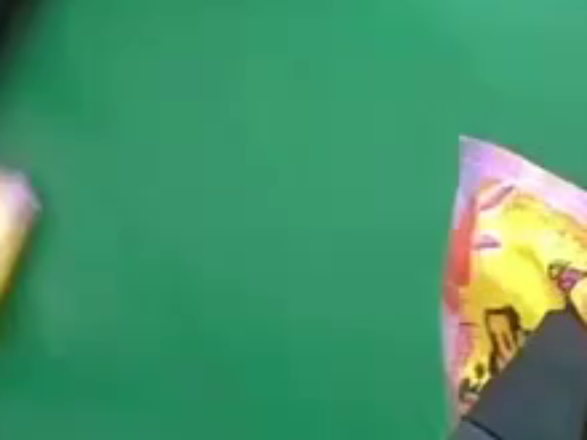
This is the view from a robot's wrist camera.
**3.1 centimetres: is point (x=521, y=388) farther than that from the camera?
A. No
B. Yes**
B

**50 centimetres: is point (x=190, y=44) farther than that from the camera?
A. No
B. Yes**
A

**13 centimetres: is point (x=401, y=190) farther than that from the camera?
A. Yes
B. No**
A

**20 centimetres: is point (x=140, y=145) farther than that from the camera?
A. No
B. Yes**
B

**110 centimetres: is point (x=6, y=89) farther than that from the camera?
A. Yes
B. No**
B

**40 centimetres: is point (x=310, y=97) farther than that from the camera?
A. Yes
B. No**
B

